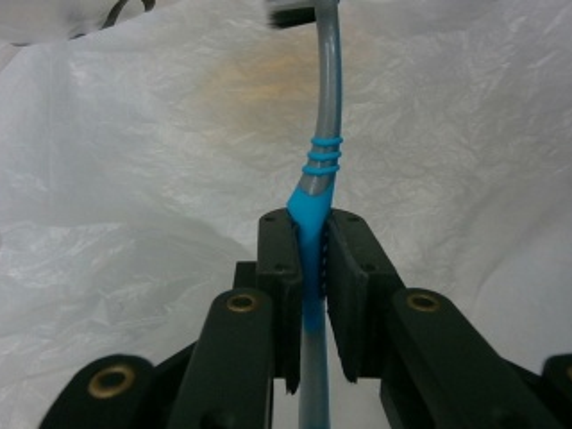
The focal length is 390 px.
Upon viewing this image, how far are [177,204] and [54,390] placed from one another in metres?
0.115

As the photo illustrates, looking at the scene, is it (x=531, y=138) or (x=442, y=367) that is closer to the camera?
(x=442, y=367)

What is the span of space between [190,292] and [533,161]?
0.680 feet

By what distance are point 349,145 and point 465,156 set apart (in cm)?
6.8

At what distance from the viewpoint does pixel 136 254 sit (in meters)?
0.218

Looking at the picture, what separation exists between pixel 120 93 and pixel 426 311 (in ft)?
0.888

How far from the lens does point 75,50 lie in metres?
0.295

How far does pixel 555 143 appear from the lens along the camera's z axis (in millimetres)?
228

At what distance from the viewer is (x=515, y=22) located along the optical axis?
26.8cm

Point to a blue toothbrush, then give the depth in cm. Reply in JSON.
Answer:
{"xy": [319, 192], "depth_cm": 8.9}

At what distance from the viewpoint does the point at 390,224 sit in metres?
0.215

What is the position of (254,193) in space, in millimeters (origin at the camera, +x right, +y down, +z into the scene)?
(-19, -12, 230)

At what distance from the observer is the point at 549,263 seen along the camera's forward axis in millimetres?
201

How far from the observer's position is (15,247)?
226mm

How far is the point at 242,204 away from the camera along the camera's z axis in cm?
22.7

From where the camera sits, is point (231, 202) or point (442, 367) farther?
point (231, 202)

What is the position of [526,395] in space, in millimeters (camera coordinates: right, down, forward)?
(29, 22, 47)

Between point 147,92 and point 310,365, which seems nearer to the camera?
point 310,365
